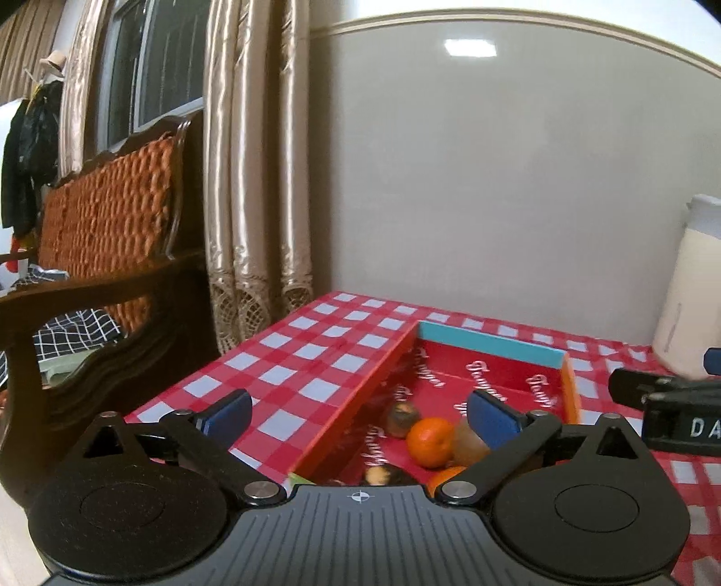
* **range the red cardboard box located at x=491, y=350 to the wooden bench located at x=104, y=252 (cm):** 98.3
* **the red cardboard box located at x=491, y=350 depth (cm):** 32.9
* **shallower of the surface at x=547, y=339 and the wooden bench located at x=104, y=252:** surface at x=547, y=339
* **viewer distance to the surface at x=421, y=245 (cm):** 58.3
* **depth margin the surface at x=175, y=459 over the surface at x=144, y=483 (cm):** 2.5
